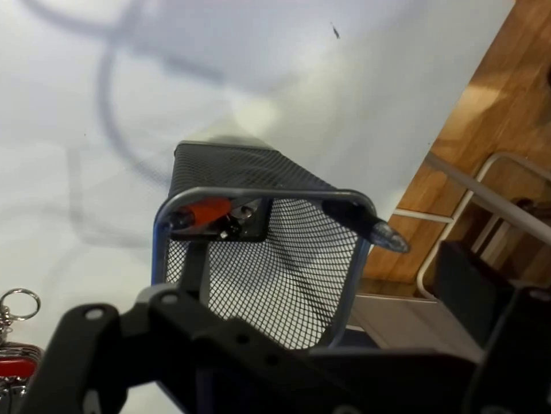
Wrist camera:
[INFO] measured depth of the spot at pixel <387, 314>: 132.0 cm
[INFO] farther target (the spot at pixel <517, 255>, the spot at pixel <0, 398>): the spot at pixel <517, 255>
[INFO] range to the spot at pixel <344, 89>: 28.0 cm
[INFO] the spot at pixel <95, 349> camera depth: 9.2 cm
